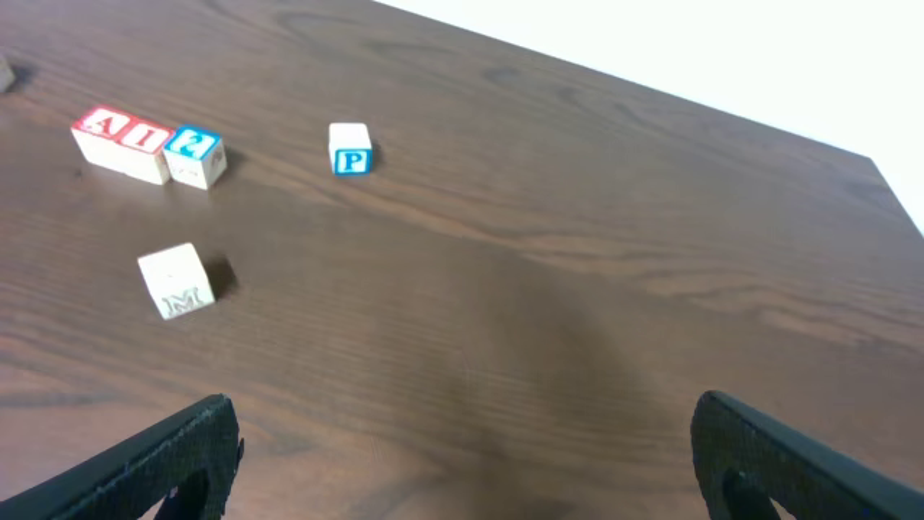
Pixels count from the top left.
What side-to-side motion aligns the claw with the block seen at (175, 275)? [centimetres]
left by 17
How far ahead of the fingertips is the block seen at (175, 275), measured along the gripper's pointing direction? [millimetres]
177
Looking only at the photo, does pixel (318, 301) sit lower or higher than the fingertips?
higher
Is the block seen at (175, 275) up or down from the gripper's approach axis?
down
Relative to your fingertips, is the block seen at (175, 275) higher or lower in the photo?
higher
